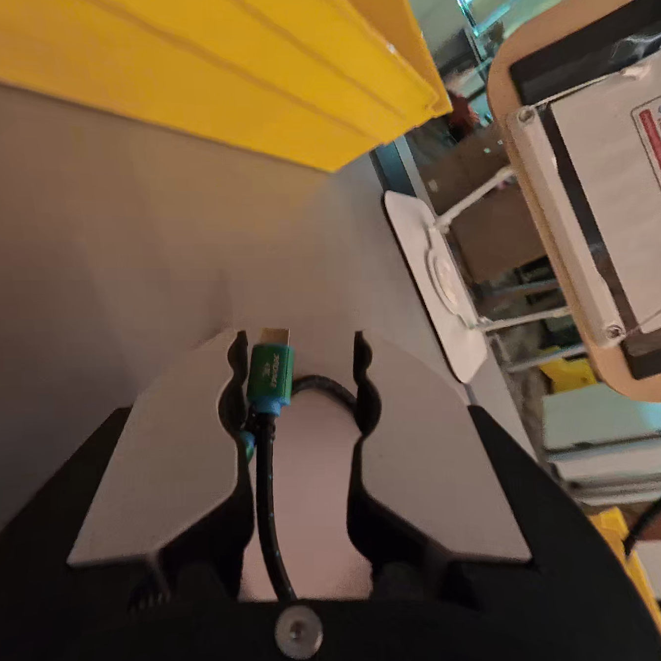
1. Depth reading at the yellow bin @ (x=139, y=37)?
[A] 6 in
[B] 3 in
A
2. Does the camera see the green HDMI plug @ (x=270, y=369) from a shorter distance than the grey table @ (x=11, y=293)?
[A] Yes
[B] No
B
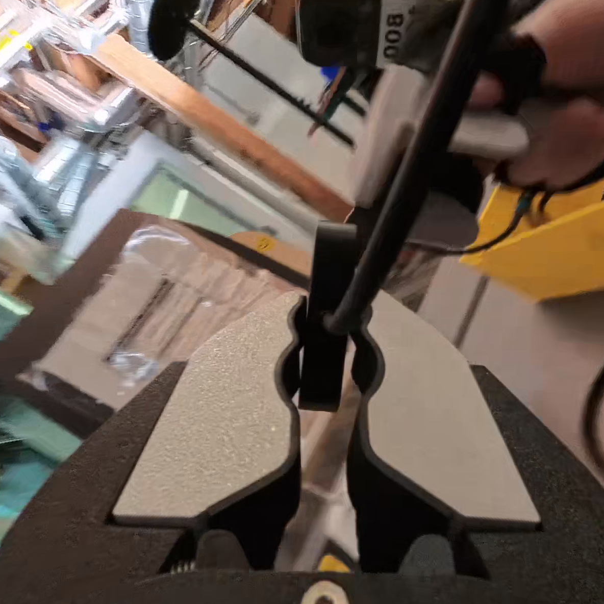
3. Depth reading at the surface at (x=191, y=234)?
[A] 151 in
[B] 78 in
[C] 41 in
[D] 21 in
D
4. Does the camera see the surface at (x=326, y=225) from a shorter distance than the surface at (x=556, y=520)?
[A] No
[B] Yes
A
